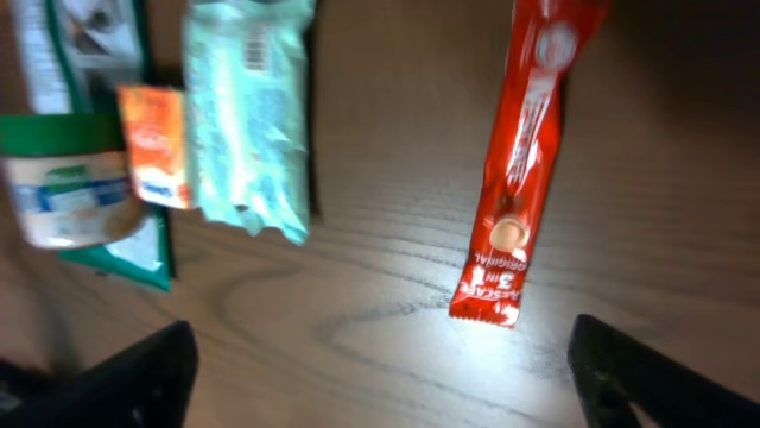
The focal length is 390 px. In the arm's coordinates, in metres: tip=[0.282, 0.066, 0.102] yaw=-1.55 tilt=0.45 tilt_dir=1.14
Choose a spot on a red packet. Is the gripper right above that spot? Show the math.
Red packet: pixel (555, 24)
Where the gripper would land: (468, 231)
Gap right in the picture ≈ 0.032 m
Gap up in the picture ≈ 0.092 m
Picture right, in the arm's axes = (cos(yaw), sin(yaw)) = (cos(-1.55), sin(-1.55)) = (0.021, -1.000)
Picture up, in the arm's axes = (-sin(yaw), cos(yaw)) = (1.000, 0.021)
Move = gap right · picture right + gap up · picture up = 0.032 · (0.021, -1.000) + 0.092 · (1.000, 0.021) = (0.093, -0.030) m
New position = tip + move = (0.282, 0.066) + (0.093, -0.030) = (0.375, 0.036) m
Length of the move = √(0.093² + (-0.030)²) = 0.098 m
Lined up (within 0.02 m)? 0.098 ≥ 0.02, so no
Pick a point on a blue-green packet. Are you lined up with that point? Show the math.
Blue-green packet: pixel (244, 49)
Where the gripper would land: (468, 231)
Gap right in the picture ≈ -0.117 m
Gap up in the picture ≈ 0.091 m
Picture right, in the arm's axes = (cos(yaw), sin(yaw)) = (cos(-1.55), sin(-1.55)) = (0.021, -1.000)
Picture up, in the arm's axes = (-sin(yaw), cos(yaw)) = (1.000, 0.021)
Move = gap right · picture right + gap up · picture up = -0.117 · (0.021, -1.000) + 0.091 · (1.000, 0.021) = (0.089, 0.119) m
New position = tip + move = (0.282, 0.066) + (0.089, 0.119) = (0.371, 0.185) m
Length of the move = √(0.089² + 0.119²) = 0.149 m
Lined up (within 0.02 m)? 0.149 ≥ 0.02, so no
